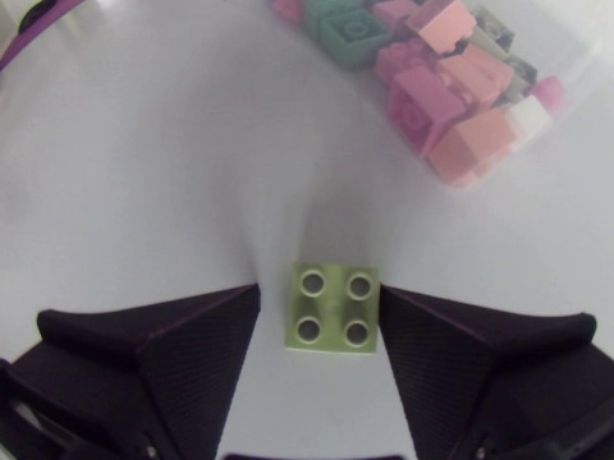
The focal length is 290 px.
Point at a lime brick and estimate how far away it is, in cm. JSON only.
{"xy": [333, 307], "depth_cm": 9.5}
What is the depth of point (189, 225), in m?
0.126
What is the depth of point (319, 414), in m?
0.098
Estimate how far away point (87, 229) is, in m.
0.124
